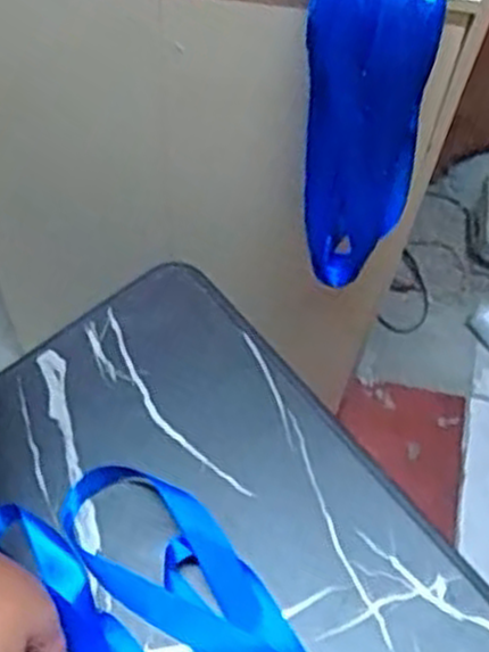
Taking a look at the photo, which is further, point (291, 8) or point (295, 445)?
point (291, 8)

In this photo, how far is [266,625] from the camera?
1.885 ft

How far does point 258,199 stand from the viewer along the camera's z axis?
0.912 meters

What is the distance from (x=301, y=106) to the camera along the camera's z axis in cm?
79.1

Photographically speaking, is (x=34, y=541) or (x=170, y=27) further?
(x=170, y=27)

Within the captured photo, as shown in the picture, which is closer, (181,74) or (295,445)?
(295,445)

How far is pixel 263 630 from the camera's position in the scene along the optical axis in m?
0.573

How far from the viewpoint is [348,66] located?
74.5cm

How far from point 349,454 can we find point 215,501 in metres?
0.099

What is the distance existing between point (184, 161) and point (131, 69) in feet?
0.382

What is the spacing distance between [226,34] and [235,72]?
0.143ft

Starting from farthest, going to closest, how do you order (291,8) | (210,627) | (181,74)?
(181,74) → (291,8) → (210,627)

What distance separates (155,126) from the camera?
2.937 ft

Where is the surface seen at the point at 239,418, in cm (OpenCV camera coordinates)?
(-0.5, 6.6, 64.7)

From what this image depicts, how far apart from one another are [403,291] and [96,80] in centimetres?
77.4

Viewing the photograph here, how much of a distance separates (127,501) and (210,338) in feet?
0.443

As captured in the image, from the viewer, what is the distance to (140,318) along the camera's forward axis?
0.677 m

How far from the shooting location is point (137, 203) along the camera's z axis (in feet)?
3.294

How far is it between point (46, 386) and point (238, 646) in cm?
22.8

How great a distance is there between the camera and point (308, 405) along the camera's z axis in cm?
64.6

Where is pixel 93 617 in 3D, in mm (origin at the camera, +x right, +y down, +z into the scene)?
(-96, 184, 568)

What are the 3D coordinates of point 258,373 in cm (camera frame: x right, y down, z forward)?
(0.9, 3.4, 65.6)

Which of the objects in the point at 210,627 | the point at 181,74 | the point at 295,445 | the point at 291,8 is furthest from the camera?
the point at 181,74
